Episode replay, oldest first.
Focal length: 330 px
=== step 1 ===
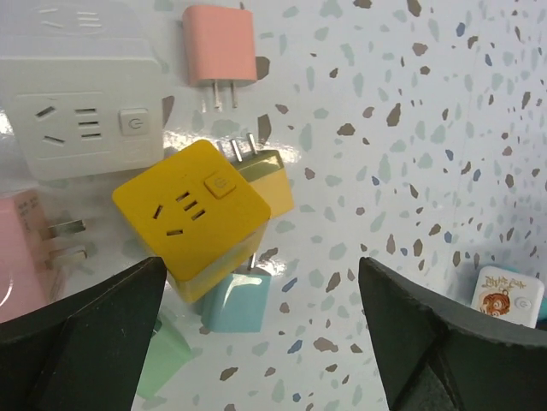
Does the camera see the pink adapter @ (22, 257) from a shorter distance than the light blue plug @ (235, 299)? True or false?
True
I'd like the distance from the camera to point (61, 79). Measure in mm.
About 124 millimetres
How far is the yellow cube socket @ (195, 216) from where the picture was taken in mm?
About 157 millimetres
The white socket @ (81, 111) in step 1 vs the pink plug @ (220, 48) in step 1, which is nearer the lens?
The white socket
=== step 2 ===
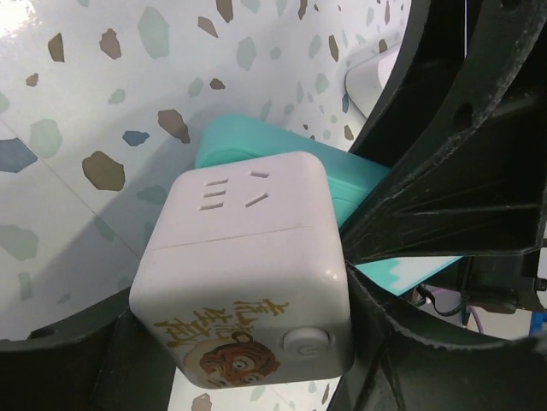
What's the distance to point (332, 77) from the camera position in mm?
About 265 millimetres
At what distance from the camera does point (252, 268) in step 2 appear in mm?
About 78 millimetres
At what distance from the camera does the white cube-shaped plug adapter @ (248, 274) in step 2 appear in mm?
About 78 millimetres
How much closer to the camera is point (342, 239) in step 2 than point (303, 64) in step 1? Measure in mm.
116 millimetres
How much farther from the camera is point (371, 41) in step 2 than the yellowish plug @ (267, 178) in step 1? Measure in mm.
84 millimetres
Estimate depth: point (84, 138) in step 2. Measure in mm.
About 131 millimetres
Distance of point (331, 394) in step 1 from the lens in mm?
About 316 millimetres
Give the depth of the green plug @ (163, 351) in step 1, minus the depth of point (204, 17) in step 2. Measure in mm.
41 millimetres
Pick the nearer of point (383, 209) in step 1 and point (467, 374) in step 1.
Point (467, 374) in step 1
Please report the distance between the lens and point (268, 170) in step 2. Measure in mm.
About 110 millimetres
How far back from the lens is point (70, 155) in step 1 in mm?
About 147 millimetres
